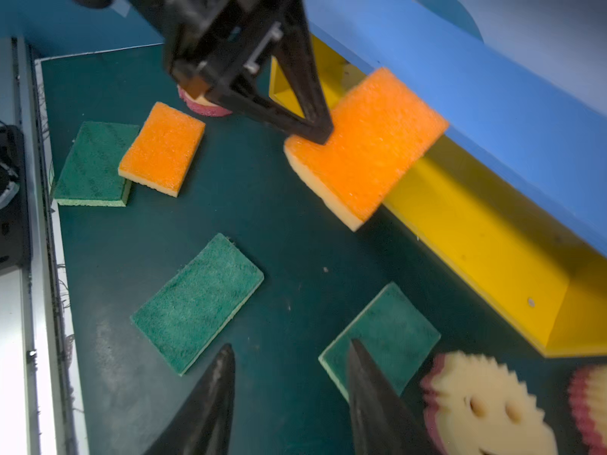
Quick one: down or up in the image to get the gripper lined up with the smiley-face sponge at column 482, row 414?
down
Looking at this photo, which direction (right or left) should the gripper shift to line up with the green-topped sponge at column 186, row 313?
left
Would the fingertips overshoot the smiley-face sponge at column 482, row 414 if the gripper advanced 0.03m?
no
